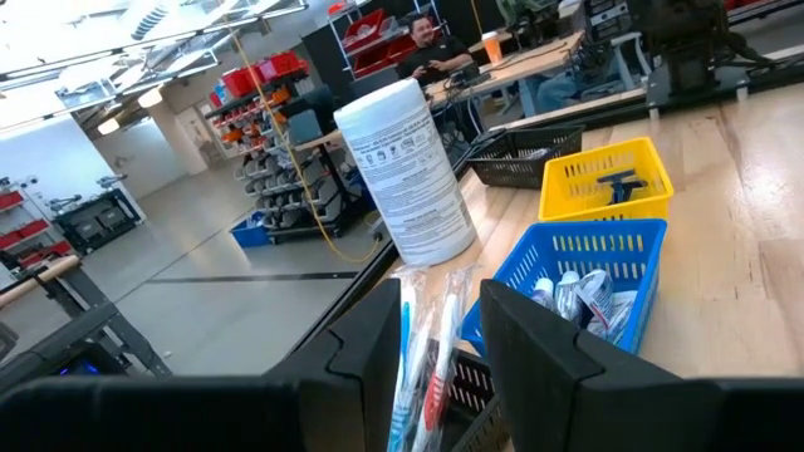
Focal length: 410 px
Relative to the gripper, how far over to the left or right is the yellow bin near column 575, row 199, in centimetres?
Right: 19.9 cm.
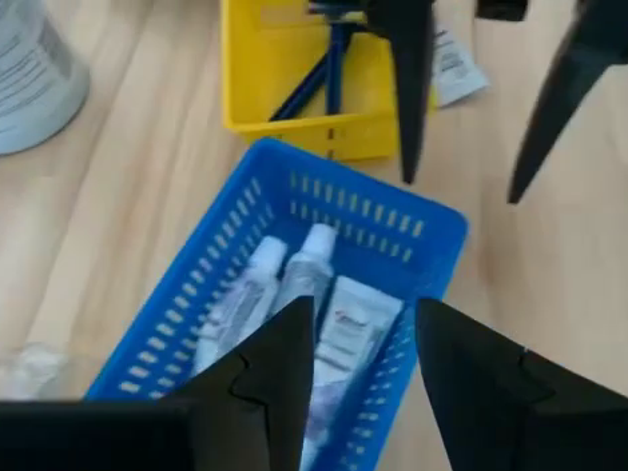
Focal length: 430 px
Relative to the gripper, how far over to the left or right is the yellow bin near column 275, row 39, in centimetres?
Left: 5.0 cm.
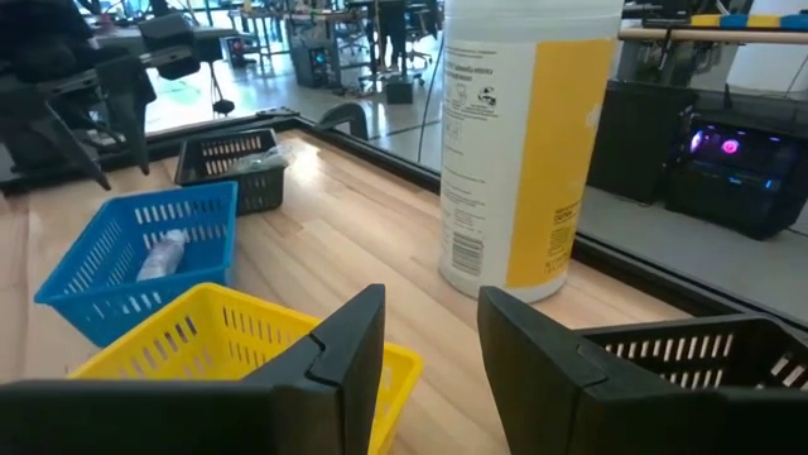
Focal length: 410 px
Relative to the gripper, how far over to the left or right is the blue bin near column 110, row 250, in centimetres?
Left: 25.0 cm.
